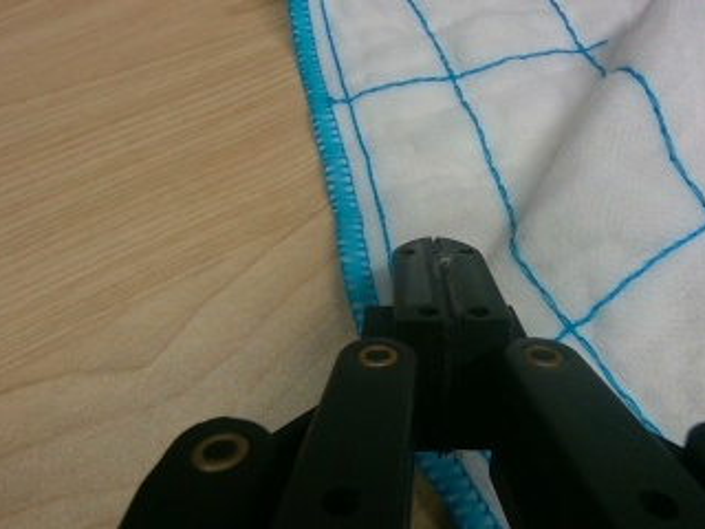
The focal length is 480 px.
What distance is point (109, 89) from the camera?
157mm

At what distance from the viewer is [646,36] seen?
154 millimetres

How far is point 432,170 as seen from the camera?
13.3cm

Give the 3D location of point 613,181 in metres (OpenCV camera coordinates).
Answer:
(0.072, -0.023, 0.126)

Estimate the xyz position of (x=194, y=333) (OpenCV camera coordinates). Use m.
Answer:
(-0.036, 0.016, 0.114)

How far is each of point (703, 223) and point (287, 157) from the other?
0.374 feet

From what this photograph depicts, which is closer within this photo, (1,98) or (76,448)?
(76,448)

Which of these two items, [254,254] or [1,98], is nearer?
[254,254]

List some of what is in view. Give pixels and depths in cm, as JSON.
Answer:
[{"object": "cloth", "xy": [637, 188], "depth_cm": 12.5}]

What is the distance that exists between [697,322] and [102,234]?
0.491 ft

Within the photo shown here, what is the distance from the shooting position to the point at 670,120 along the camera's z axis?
136 millimetres

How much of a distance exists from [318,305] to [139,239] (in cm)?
5.1

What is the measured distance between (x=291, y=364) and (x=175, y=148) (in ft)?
0.25

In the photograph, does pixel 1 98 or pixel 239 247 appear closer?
pixel 239 247

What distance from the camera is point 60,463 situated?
103 millimetres

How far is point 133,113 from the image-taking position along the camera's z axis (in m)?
0.15

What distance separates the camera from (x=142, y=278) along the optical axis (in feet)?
0.40

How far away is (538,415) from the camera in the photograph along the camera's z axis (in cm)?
5.9
